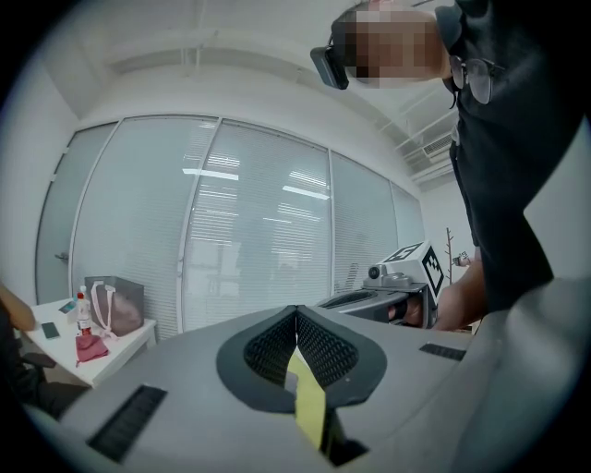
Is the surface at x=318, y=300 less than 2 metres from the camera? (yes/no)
yes
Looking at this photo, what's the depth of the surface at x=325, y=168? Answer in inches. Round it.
roughly 47 inches
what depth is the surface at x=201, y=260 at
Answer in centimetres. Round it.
roughly 75 centimetres
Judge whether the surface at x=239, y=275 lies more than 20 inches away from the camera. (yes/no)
yes
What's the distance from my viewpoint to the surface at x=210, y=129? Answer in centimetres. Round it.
roughly 84 centimetres
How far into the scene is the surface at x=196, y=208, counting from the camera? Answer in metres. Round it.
roughly 0.77 metres
